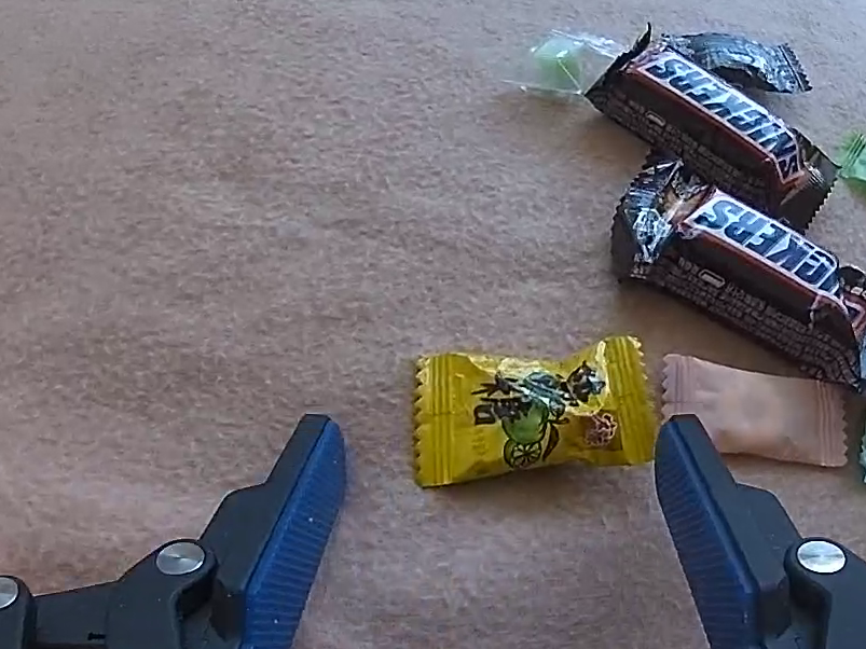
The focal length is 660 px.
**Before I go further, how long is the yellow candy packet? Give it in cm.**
about 4.7cm

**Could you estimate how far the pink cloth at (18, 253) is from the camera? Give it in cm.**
about 13.1cm

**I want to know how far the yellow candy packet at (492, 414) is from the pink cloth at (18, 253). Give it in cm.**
about 12.0cm

